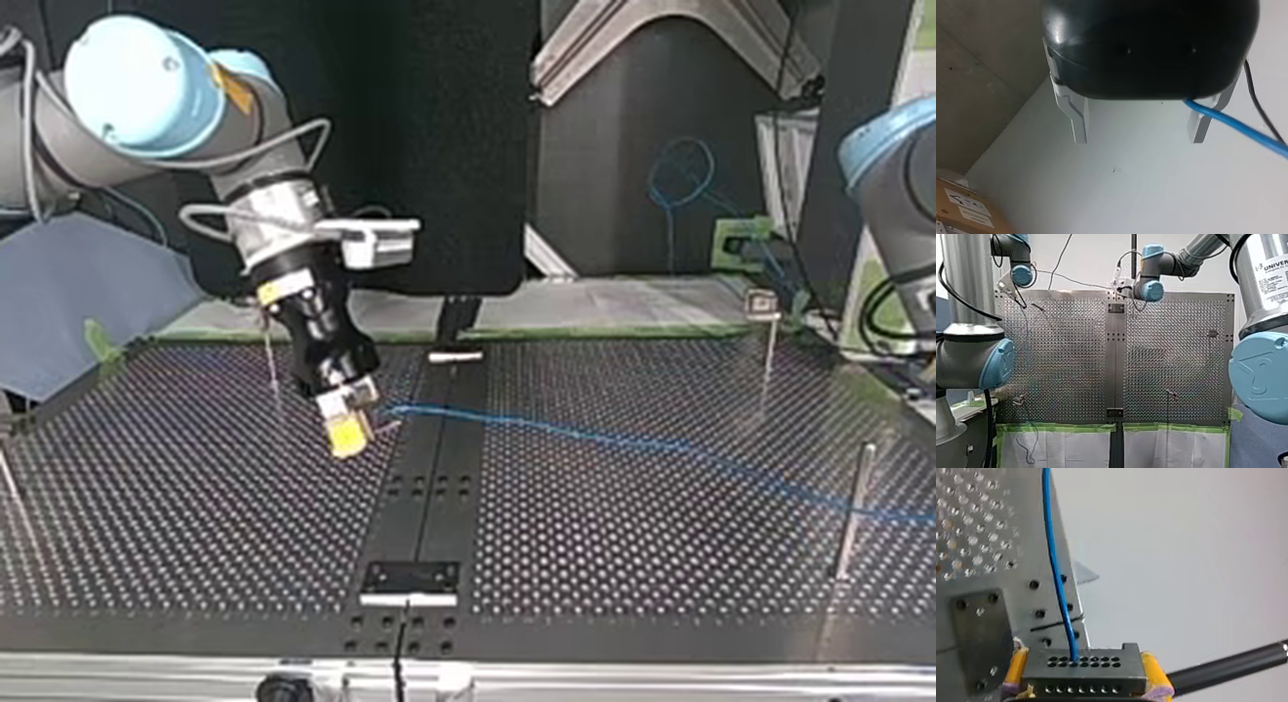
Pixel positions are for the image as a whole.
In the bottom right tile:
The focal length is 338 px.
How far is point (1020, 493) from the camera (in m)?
0.351
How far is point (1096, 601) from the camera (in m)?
0.380
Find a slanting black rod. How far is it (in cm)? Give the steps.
Position in the image: (1234, 664)
Edge pixels: (1242, 653), (1248, 674)
Span in the image = √((1248 − 1242)² + (674 − 653)²) = 22 px
True span ≈ 2.7 cm
Depth = focal length × true span / span in the image = 338 × 2.7 / 22 = 41.5 cm
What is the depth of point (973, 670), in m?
0.338
